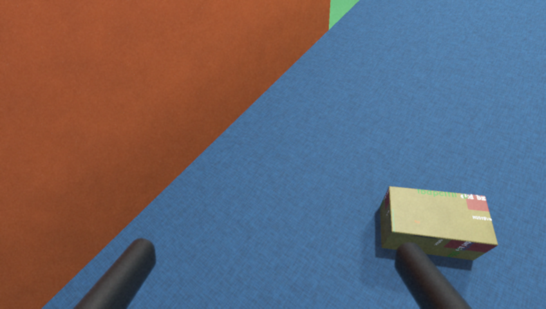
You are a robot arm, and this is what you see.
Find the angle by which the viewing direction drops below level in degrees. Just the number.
54
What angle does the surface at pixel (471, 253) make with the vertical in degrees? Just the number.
0
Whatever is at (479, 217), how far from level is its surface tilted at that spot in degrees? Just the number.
0
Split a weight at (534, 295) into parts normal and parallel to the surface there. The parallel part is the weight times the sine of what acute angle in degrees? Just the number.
0
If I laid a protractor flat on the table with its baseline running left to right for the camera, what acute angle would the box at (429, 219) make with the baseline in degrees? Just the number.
10
